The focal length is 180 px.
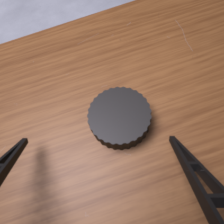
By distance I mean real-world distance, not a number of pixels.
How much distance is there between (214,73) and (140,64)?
0.07 m

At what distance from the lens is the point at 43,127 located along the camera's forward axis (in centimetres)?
15.6

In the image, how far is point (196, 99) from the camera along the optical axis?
152 millimetres

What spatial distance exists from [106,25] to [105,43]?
2.9cm

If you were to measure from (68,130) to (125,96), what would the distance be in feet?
0.19

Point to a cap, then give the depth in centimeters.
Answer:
(120,118), 13.4 centimeters

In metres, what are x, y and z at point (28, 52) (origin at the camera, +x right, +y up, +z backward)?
(-0.097, 0.069, -0.203)

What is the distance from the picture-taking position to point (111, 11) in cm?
21.9

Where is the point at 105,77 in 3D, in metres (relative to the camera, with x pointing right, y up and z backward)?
(-0.007, 0.034, -0.173)

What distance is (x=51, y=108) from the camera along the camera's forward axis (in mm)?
164

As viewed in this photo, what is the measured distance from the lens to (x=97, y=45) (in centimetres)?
19.5

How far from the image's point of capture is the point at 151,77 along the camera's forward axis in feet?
0.55

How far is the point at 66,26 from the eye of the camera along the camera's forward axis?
0.22 metres

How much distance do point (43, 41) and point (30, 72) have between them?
4.6 centimetres

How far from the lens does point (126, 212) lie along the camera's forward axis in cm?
12.0
